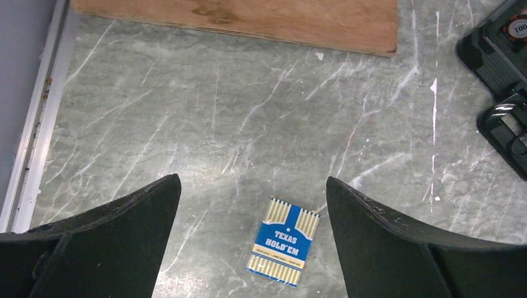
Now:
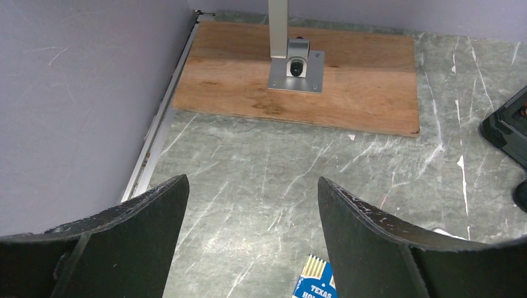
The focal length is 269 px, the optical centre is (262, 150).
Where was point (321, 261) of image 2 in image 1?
[286, 204]
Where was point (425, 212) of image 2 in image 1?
[394, 142]
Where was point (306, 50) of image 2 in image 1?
out of view
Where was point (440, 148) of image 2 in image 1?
[415, 70]
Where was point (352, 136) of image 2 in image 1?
[320, 55]
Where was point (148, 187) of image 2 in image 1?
[56, 128]
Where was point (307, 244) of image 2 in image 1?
[269, 186]
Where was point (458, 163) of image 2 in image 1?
[432, 88]
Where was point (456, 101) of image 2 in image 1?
[437, 13]
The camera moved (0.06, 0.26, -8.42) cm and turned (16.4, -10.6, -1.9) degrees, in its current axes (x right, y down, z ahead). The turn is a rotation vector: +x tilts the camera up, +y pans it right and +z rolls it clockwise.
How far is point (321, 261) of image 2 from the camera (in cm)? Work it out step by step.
In image 1: (286, 204)
Lens distortion: small
Without the rotation = (286, 204) rotated by (-16.4, 10.6, 1.9) degrees = (340, 297)
Disparity in y = 297 - 261 = 36 px
Pixels from centre = 297 - 150 = 147 px
Depth = (focal length · move down - pixels from centre · move ahead) / disparity = (269 · 0.26 - 147 · (-8.42)) / 36 = (69.94 - (-1237.74)) / 36 = 1307.68 / 36 = 36.3 cm
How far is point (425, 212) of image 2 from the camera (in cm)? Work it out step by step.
In image 1: (394, 142)
Lens distortion: small
Without the rotation = (394, 142) rotated by (-16.4, 10.6, 1.9) degrees = (469, 231)
Disparity in x = 469 - 425 = 44 px
Pixels from centre = 469 - 262 = 207 px
Depth = (focal length · move right - pixels from centre · move ahead) / disparity = (269 · 0.06 - 207 · (-8.42)) / 44 = (16.14 - (-1742.94)) / 44 = 1759.08 / 44 = 40.0 cm
